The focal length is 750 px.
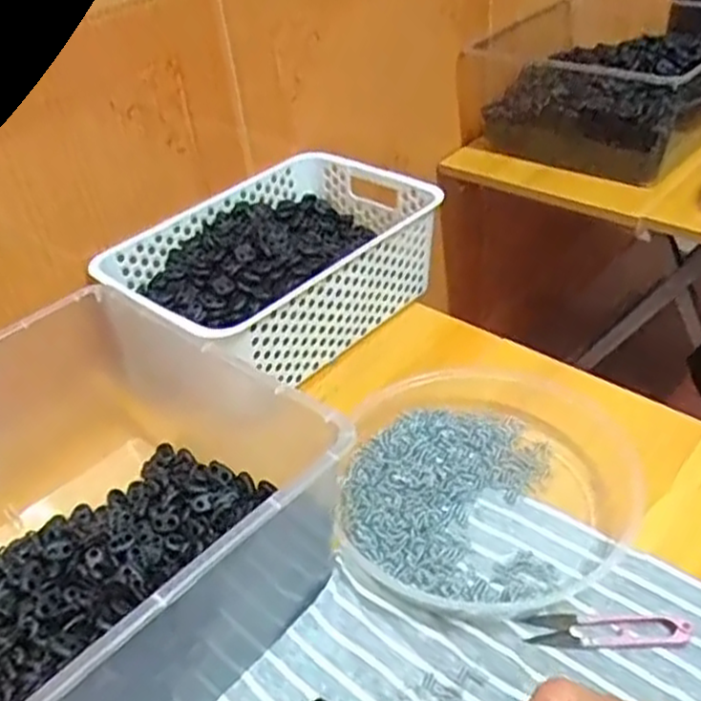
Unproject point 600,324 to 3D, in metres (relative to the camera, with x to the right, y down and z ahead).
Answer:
(0.418, -0.044, 1.250)

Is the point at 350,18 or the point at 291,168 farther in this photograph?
the point at 350,18

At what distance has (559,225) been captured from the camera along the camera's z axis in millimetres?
1091

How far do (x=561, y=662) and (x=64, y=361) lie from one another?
0.531m

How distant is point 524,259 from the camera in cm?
117.9

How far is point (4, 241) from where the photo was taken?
66.5 centimetres

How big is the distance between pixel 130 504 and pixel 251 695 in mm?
185

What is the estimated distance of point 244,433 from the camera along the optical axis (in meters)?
0.634

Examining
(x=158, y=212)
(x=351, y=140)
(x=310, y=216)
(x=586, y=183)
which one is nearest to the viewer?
(x=158, y=212)

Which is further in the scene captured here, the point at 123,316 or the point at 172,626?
the point at 123,316

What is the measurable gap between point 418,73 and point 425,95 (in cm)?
3.5

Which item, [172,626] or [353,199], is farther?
[353,199]

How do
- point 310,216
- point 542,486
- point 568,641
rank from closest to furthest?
point 568,641 → point 542,486 → point 310,216

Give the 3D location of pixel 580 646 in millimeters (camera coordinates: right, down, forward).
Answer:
(147, 189, 478)

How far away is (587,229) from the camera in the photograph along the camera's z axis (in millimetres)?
1085

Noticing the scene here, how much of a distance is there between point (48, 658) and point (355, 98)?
2.768 ft

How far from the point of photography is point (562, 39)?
1.301 m

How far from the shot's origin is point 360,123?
1094mm

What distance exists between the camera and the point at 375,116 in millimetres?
1082

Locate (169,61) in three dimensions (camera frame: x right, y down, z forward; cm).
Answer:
(-16.8, -26.8, 69.4)

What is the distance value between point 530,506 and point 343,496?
0.469ft

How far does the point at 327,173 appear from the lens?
2.823 ft

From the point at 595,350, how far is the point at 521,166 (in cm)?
42.3
